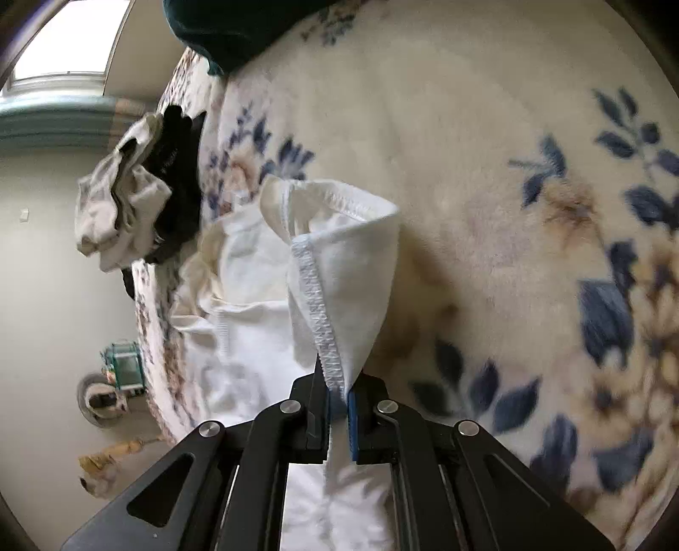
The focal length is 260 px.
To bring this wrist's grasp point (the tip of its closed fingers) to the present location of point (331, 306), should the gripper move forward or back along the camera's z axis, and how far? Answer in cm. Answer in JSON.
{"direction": "back", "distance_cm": 3.7}

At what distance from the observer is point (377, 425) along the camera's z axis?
7.3 centimetres

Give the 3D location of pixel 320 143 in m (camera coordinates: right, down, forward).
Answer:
(-0.014, -0.113, 0.183)

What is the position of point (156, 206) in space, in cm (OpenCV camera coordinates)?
(-27.8, -12.4, 31.4)

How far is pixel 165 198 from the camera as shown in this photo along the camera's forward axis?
0.314 m

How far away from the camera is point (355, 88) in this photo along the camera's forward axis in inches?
6.22

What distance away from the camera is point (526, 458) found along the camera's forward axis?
0.311 feet

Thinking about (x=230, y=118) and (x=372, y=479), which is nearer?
(x=372, y=479)

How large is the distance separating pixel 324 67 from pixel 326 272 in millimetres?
214

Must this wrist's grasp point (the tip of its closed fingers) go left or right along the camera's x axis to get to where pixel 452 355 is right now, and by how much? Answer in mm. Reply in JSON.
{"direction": "right", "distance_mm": 61}

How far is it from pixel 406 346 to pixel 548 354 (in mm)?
82

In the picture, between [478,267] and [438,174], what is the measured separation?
0.056 m

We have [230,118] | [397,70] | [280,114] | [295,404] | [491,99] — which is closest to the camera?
[295,404]

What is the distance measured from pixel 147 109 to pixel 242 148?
1980 mm

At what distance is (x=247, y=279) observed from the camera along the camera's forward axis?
9.16 inches

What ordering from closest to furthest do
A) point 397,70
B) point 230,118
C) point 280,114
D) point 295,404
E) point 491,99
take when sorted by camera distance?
point 295,404, point 491,99, point 397,70, point 280,114, point 230,118

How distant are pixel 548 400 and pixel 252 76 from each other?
44.0 centimetres

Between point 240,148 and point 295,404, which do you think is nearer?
point 295,404

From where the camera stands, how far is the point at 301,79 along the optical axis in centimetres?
19.5

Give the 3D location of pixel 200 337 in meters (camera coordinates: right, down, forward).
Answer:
(-0.175, 0.064, 0.293)

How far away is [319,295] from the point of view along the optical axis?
92mm

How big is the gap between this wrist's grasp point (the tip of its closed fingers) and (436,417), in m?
0.071

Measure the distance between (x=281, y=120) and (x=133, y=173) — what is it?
0.295m

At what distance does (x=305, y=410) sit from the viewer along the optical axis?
76 mm

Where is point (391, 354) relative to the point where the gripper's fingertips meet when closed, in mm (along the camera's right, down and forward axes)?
(31, 4, 23)

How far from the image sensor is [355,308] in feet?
0.315

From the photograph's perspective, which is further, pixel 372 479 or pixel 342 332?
pixel 372 479
